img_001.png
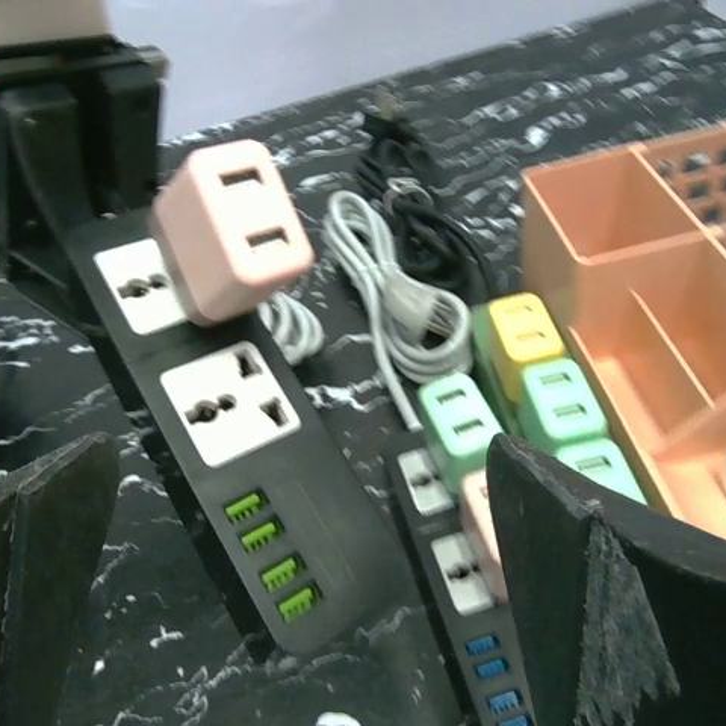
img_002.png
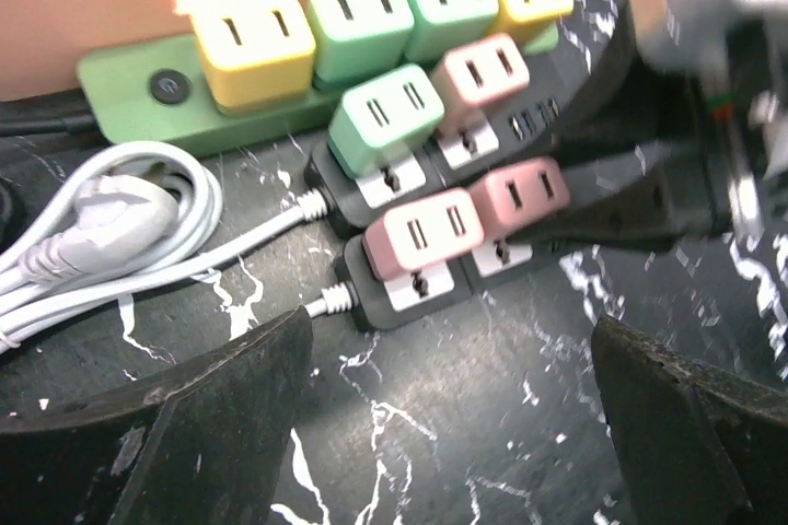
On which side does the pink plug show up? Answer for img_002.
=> Right.
